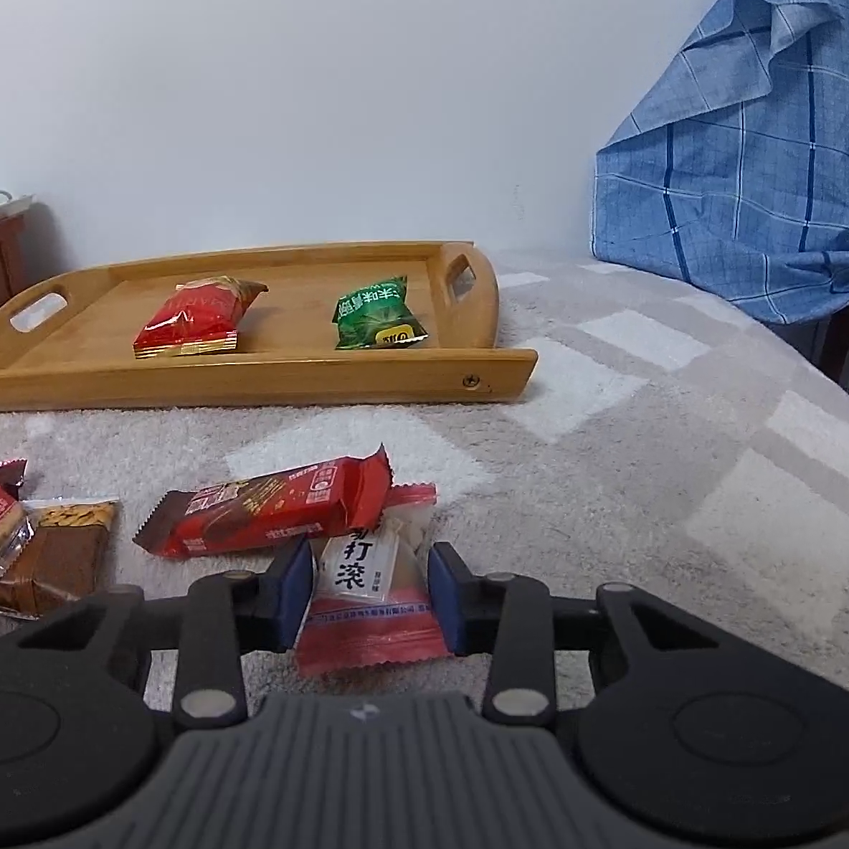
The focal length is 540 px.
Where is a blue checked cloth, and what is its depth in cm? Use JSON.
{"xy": [776, 176], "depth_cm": 48.9}
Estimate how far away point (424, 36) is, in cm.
54.1
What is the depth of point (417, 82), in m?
0.574
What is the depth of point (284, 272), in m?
0.450
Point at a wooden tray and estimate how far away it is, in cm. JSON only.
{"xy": [302, 299], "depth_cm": 38.6}
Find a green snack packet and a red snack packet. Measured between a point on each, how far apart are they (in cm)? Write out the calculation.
Green snack packet: at (371, 318), depth ~ 28.0 cm
Red snack packet: at (323, 500), depth ~ 16.2 cm
Difference in the image plane ~ 7.9 cm
Depth difference = 28.0 - 16.2 = 11.8 cm
Distance = sqrt(difference in the image plane**2 + depth difference**2) = sqrt(7.9**2 + 11.8**2) = 14.2 cm
